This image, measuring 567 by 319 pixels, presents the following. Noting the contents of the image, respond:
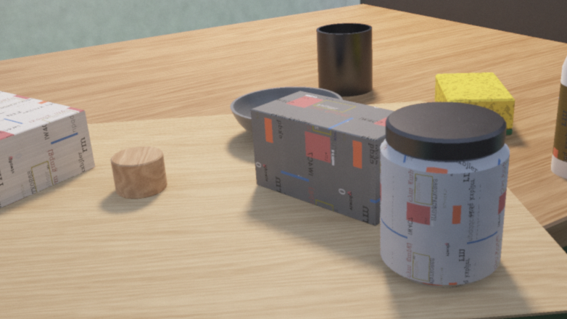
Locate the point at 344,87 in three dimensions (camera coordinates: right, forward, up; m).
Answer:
(0.077, 0.812, 0.090)

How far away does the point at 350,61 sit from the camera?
0.800 metres

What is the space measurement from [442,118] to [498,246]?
0.091 metres

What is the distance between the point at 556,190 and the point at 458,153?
209 mm

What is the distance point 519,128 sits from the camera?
680 millimetres

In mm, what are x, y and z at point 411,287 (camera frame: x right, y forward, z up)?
(83, 421, -83)

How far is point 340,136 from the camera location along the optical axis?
49.3cm

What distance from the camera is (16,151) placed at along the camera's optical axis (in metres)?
0.568

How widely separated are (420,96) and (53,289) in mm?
513

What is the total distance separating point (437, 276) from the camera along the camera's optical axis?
40.9 centimetres

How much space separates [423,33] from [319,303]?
0.816 m

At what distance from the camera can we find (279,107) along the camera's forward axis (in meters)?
0.553

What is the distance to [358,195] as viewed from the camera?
1.640ft

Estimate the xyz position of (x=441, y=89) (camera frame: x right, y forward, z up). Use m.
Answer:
(0.169, 0.693, 0.075)

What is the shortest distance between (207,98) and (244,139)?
6.70 inches

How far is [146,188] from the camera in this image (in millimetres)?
566

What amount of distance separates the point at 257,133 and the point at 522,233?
0.228m

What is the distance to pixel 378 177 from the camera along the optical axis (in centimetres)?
48.5
